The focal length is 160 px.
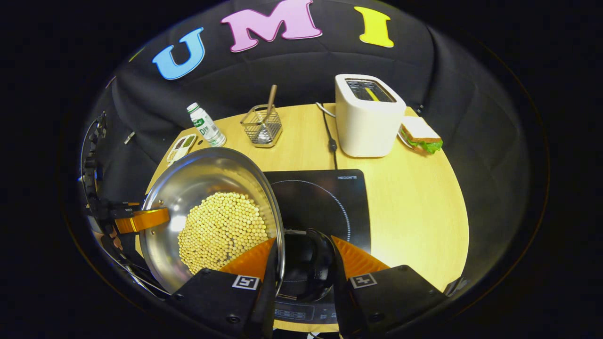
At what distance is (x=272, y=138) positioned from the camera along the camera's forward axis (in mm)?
414

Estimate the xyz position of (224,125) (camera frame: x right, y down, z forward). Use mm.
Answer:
(-344, -239, 579)

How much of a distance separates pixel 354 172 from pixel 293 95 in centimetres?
55.3

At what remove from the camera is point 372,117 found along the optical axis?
238mm

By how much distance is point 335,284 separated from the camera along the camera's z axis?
2.48 inches

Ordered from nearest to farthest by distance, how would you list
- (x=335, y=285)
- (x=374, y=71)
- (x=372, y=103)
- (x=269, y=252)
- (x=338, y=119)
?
(x=335, y=285), (x=269, y=252), (x=372, y=103), (x=338, y=119), (x=374, y=71)

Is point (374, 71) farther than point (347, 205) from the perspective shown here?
Yes

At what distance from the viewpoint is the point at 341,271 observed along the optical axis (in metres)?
0.075

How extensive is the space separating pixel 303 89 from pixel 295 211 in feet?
2.009

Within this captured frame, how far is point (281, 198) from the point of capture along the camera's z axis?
0.909 ft

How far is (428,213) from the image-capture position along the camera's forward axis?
9.21 inches

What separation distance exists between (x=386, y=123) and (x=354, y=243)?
24.7cm

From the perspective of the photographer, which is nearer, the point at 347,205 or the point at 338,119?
the point at 347,205

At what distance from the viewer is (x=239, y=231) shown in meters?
0.176

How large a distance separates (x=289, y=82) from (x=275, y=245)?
693 millimetres

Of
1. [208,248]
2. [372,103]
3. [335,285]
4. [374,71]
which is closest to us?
[335,285]

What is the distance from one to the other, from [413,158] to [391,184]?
121 millimetres

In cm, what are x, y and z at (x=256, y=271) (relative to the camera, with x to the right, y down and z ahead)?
(-2.9, 7.1, 7.5)

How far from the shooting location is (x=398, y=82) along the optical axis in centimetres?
50.5

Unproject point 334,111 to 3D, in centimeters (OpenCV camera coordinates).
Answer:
(11.4, -25.1, 49.1)

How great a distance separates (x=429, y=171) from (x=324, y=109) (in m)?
0.400

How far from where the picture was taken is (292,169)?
376 millimetres

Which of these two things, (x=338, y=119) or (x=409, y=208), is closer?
(x=409, y=208)
